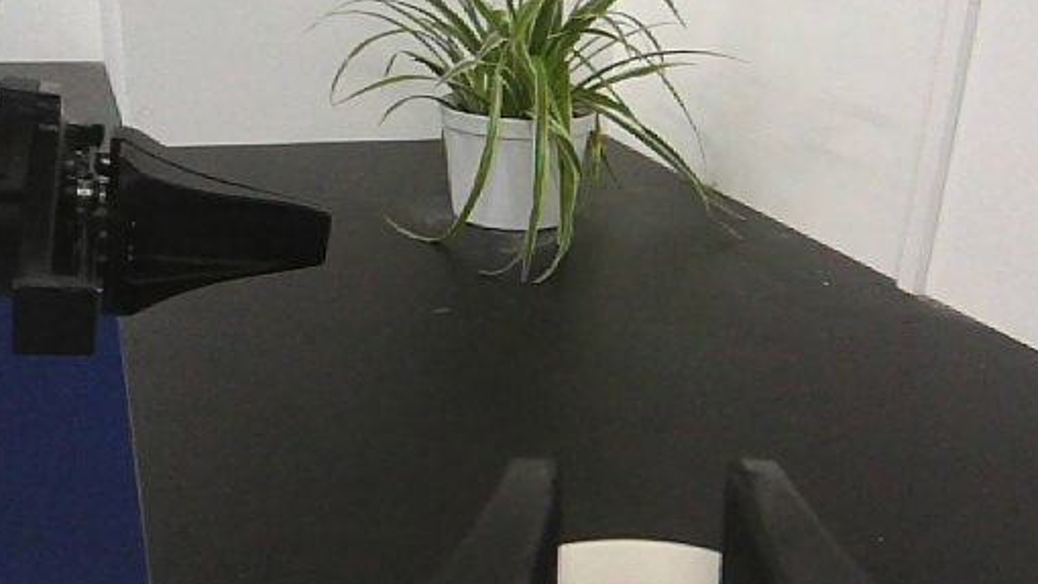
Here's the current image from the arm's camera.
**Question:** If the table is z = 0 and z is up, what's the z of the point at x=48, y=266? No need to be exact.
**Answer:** Its height is 25cm.

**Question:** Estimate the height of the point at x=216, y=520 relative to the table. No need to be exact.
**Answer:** It's 0cm up.

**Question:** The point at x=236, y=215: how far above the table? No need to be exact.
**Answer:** It's 25cm up.

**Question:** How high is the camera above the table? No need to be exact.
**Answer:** The camera is at 36cm.

